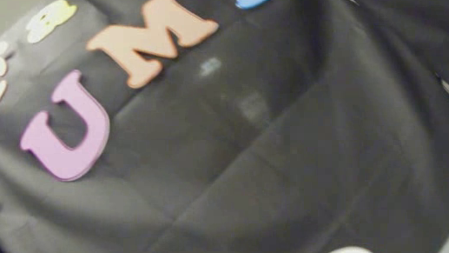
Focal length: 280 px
What's the camera's distance to the black cloth wall at pixel (269, 149) (cm)? 72.3
How much more depth does point (303, 61) have than point (361, 170) (cm)? 11.7
What distance is point (401, 105) from the camera at (cm)? 75.2
quick check: point (346, 214) or point (120, 23) closer to cam? point (346, 214)
How far is point (425, 55) from where the picture was taken (cm)? 80.5
Looking at this photo, what's the depth of point (407, 101) (cm)? 75.3
